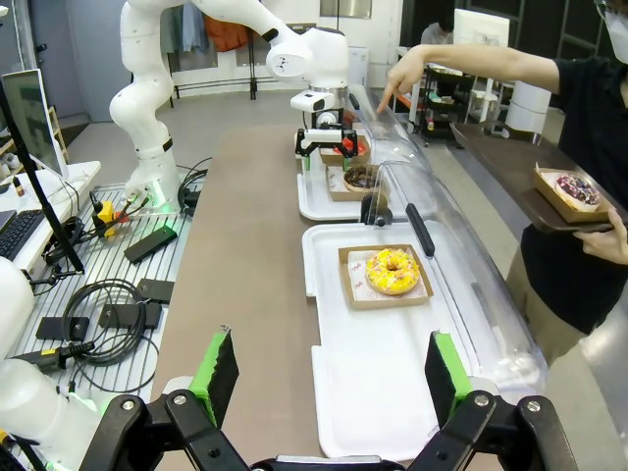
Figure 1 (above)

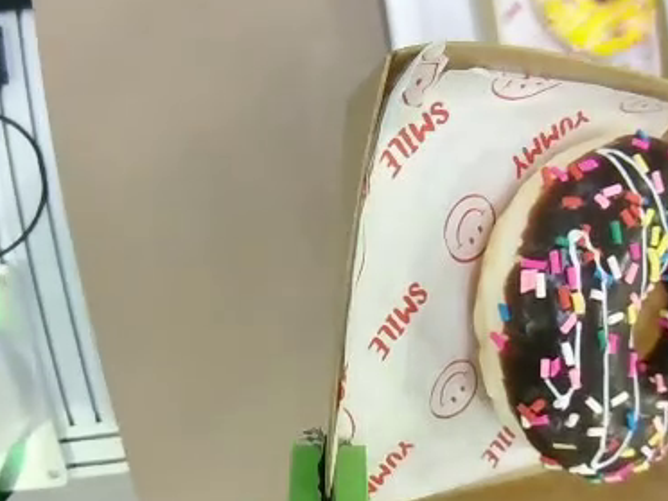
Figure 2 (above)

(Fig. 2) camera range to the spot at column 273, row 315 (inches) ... 18
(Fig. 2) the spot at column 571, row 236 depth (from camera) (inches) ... 6
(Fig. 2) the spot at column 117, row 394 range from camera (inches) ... 18
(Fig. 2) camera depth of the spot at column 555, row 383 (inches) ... 6
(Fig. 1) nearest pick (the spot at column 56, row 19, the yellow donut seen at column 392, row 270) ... yellow donut seen at column 392, row 270
